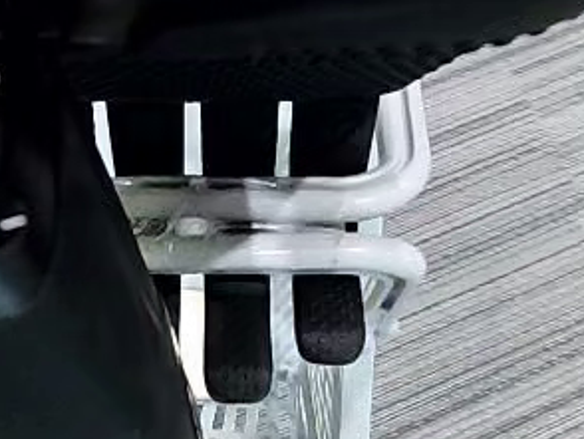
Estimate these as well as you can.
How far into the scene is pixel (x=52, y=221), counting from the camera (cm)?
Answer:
Depth: 4.8 centimeters.
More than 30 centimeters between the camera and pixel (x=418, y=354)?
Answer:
Yes.
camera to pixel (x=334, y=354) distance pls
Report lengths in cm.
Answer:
12.9 centimeters, roughly.
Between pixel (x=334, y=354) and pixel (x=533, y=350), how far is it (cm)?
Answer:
I'd say 57.6 centimeters.
